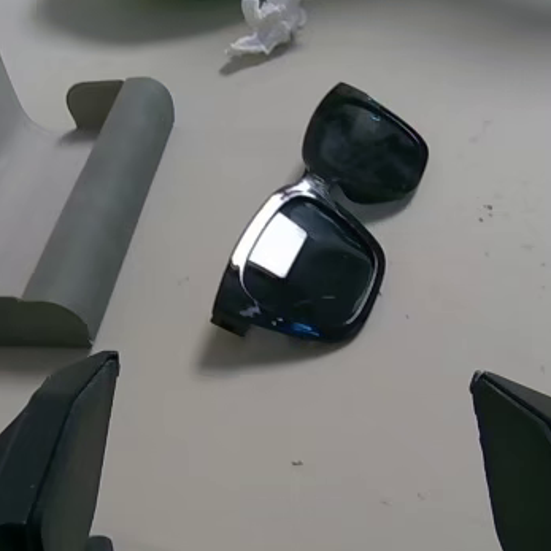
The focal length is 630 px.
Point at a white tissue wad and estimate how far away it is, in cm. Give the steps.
Position in the image: (273, 19)
Opposite edges: (242, 10), (300, 26)
Size in pixels = √((300 - 242)² + (26 - 10)²) = 60 px
Actual size ≈ 3.7 cm
Depth = focal length · actual size / size in pixels = 630 · 3.7 / 60 = 38.9 cm
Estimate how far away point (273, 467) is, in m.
0.202
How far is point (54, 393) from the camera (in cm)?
10.2
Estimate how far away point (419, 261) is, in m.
0.250
